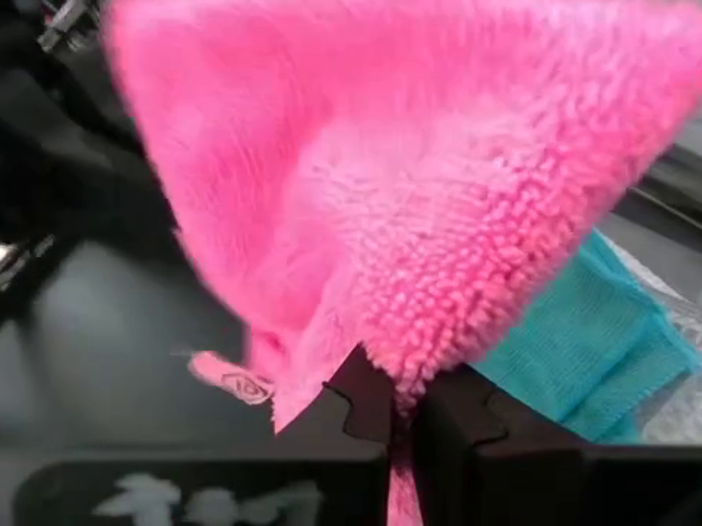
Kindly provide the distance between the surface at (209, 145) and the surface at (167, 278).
30.7 cm
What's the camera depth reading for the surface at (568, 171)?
8.4 cm
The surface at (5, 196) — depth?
16.6 cm
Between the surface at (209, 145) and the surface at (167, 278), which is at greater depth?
the surface at (167, 278)
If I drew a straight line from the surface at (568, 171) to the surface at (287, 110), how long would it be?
9.0 cm
